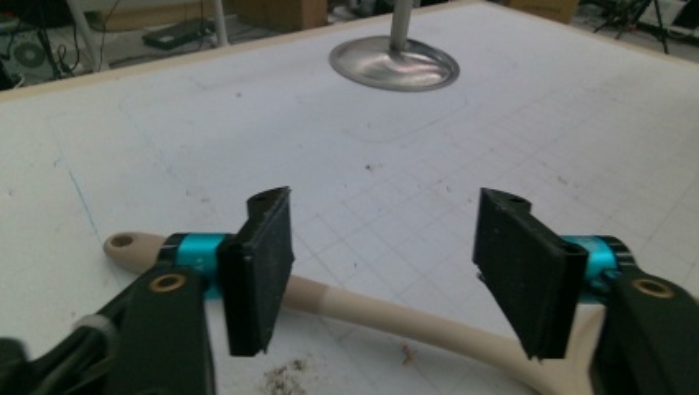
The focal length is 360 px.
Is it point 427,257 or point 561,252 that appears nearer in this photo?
point 561,252

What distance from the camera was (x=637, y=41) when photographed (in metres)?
2.526

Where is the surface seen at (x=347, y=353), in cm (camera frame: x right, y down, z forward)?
(-0.1, 7.1, 16.4)

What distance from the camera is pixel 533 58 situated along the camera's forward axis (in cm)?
45.4

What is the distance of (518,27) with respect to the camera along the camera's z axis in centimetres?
55.4

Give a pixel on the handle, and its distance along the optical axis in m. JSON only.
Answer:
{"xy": [371, 310], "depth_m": 0.167}

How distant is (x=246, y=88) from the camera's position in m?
0.347

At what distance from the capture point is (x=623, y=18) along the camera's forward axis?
2.631m

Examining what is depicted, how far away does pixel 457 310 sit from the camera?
0.183 meters

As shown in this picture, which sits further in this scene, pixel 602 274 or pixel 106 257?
pixel 106 257

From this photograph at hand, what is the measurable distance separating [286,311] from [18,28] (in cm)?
163.0

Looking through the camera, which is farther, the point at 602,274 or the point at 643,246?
the point at 643,246

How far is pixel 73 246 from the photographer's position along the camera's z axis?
0.197 m

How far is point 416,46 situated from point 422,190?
0.838 ft

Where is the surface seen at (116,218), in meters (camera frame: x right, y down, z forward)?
(-0.141, 0.012, 0.215)

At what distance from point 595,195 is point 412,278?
0.164 meters

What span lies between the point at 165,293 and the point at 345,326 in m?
0.123

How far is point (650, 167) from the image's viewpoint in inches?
11.38
